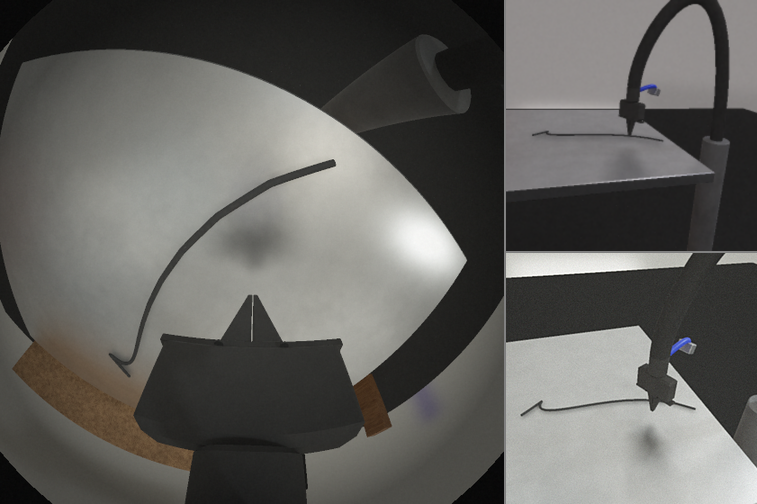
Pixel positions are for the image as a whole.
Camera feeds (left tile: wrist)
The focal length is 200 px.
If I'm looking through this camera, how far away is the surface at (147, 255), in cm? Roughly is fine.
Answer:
Around 17 centimeters.
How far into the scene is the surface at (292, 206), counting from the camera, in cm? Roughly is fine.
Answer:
15 centimeters, roughly.
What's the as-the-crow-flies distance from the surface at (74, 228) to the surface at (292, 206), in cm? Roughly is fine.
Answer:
The distance is about 23 centimeters.
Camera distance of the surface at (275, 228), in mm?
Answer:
157 millimeters, roughly.
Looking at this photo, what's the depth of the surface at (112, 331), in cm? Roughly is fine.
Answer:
It's about 22 centimeters away.
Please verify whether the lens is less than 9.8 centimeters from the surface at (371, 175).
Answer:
nope
